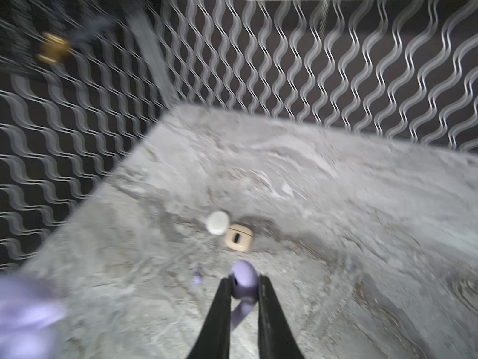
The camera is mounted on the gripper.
How wide should I open the fingers to get around the beige case?
1: 3.4 cm
2: 5.4 cm
2
Estimate how far from the lens the lavender earbud at pixel 244,277 is.
1: 2.9 cm
2: 5.2 cm
3: 9.3 cm
3
How far is the beige case from where the picture was taken?
1: 392.2 cm
2: 83.9 cm
3: 38.8 cm
4: 181.4 cm
3
